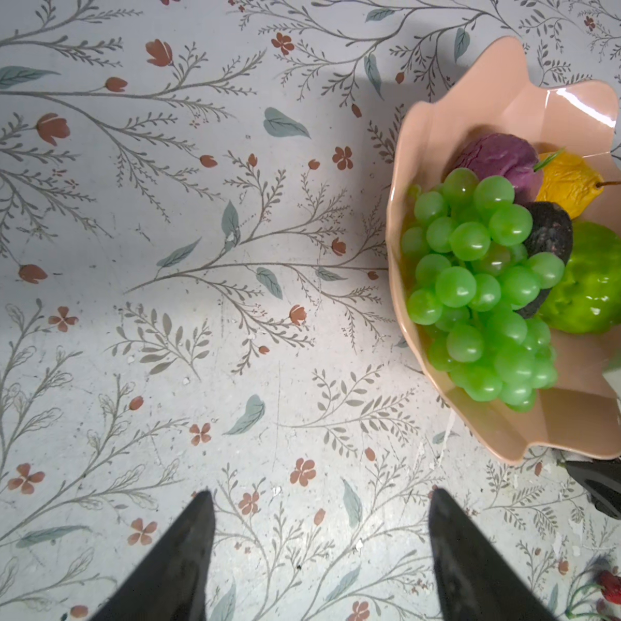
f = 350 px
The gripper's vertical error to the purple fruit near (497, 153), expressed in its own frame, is 7.2 cm up.
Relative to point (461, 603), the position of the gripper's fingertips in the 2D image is higher.
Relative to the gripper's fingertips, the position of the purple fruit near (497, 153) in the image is higher.
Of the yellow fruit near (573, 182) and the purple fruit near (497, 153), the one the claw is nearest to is the purple fruit.
